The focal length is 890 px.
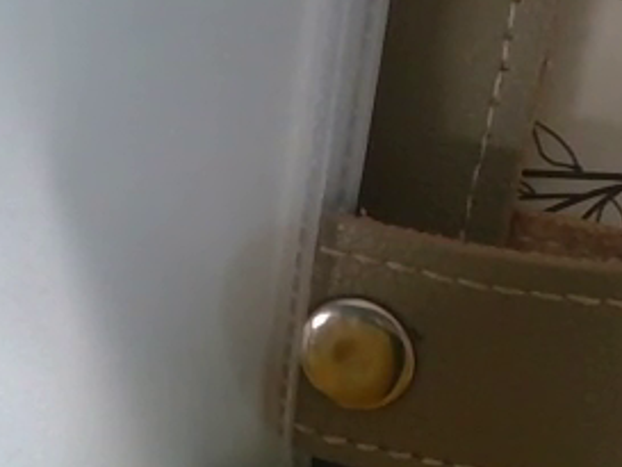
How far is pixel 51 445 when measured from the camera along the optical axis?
95mm

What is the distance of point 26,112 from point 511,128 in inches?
1.80

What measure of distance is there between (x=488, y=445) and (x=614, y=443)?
0.010 meters

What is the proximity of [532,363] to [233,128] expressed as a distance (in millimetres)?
32

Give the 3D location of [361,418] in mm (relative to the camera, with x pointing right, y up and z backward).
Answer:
(4, -16, -79)

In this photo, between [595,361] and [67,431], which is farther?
[67,431]

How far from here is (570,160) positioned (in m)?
0.084

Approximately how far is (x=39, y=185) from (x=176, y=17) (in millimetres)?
23

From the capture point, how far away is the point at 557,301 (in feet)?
0.236

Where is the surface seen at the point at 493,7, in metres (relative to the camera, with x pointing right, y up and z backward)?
(0.016, 0.020, -0.077)

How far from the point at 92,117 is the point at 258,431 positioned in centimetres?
3.4

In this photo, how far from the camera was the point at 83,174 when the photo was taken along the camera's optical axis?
85 millimetres

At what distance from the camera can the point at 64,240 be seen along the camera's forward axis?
0.087 metres

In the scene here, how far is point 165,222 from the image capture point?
83 mm

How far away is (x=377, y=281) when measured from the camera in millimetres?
75

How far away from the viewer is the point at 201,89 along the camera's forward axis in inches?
3.08

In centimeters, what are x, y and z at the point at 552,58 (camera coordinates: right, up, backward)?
(2.2, 1.6, -8.2)

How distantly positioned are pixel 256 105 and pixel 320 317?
19 mm

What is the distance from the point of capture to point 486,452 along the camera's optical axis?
78 millimetres
